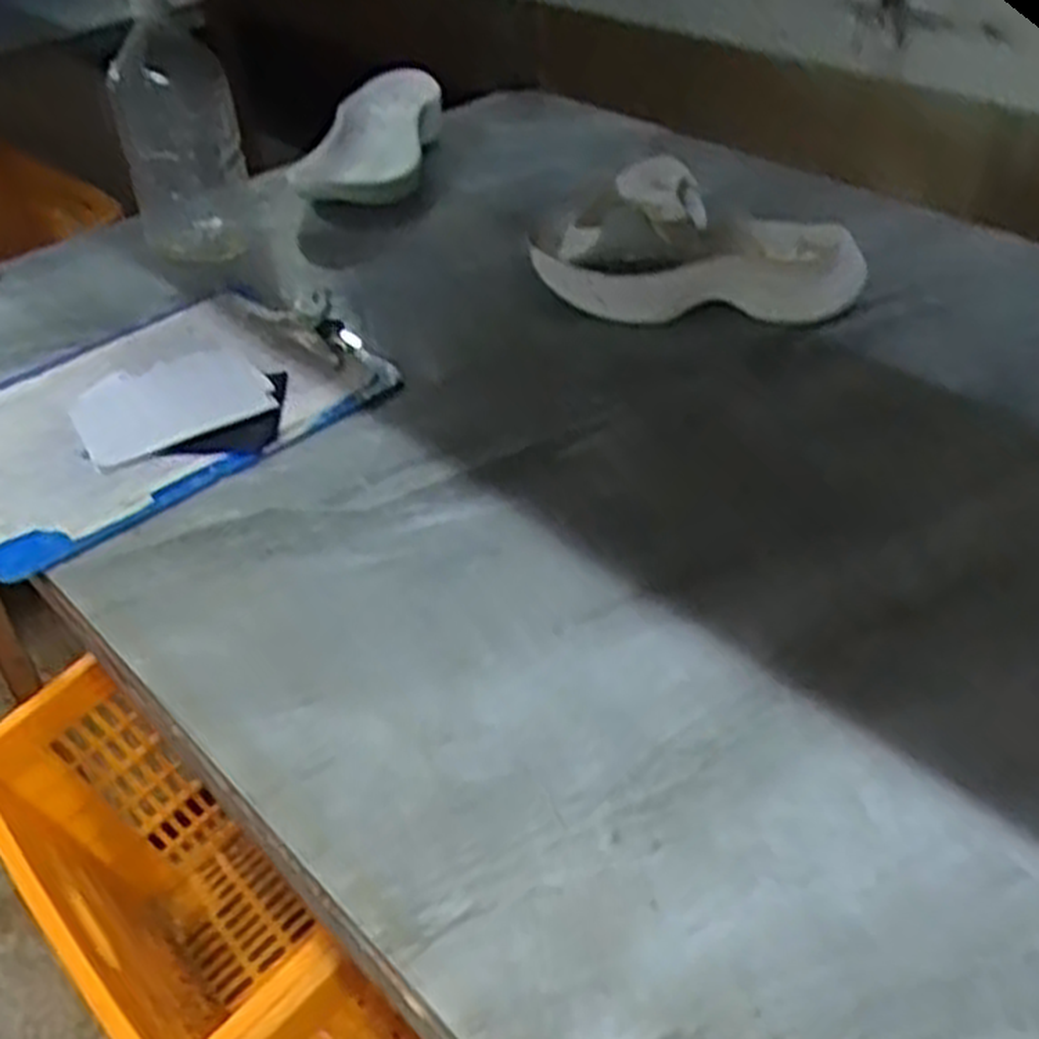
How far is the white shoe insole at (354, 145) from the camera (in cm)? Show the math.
Edge pixels: (423, 69), (311, 200)
Physical size: about 17.1 cm
Apparent size = sqrt((423 - 311)^2 + (200 - 69)^2) = 172 px
Focal length: about 1110 px
Distance = focal length * physical size / apparent size = 1110 * 17.1 / 172 = 110.4 cm
